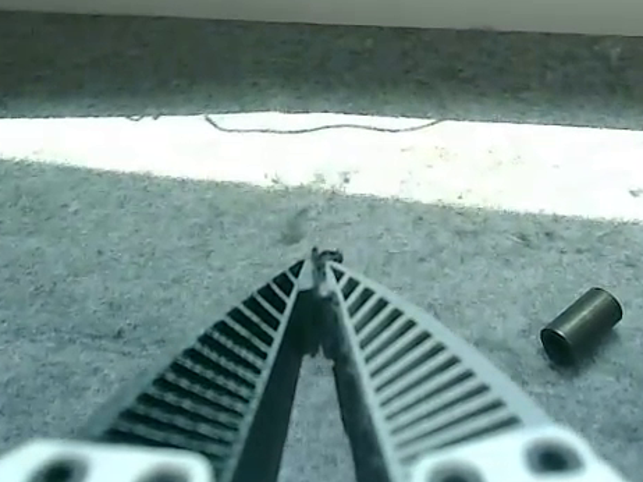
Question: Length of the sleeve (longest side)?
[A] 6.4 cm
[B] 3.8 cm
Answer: B

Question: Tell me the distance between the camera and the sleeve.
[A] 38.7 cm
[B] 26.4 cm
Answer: B

